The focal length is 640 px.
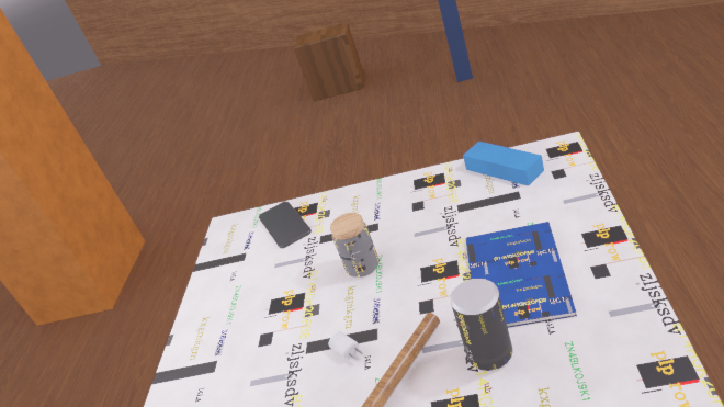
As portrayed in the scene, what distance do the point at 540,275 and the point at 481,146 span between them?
0.377 m

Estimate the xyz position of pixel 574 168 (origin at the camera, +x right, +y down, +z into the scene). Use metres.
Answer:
(0.405, -0.067, 1.209)

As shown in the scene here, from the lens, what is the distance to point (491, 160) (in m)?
1.247

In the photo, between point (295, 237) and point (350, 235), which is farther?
point (295, 237)

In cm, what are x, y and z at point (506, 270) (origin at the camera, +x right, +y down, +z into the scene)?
(23.3, 10.8, 103.4)

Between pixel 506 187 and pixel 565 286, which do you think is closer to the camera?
pixel 565 286

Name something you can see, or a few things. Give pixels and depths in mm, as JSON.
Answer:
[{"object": "block", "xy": [504, 162], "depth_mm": 1229}, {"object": "jar", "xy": [354, 245], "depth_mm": 1094}, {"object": "book", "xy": [523, 273], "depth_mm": 1017}, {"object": "plug", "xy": [344, 346], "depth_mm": 990}]

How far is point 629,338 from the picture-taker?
874 millimetres

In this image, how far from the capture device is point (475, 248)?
109.8cm

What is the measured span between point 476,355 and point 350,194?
0.562 m

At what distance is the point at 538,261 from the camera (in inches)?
40.48

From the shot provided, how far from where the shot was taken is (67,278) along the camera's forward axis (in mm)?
2625

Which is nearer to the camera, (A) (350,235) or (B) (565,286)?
(B) (565,286)

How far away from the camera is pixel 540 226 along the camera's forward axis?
109.3 centimetres

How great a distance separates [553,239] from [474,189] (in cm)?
23.3

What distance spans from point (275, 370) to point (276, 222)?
0.396m

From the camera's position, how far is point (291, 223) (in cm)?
133.0

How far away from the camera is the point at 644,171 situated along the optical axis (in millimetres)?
2414
